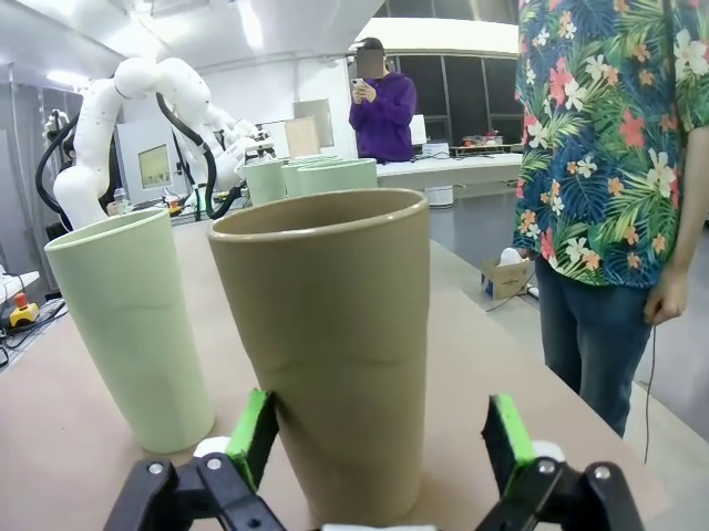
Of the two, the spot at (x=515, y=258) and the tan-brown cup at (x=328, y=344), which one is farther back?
The spot at (x=515, y=258)
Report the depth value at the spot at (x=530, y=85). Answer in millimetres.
~610 mm
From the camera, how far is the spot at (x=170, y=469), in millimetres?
~82 mm
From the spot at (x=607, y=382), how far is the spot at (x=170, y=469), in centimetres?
~81.2 cm
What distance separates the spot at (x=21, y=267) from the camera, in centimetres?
~341.1 cm
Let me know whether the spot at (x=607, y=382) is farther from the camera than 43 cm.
Yes
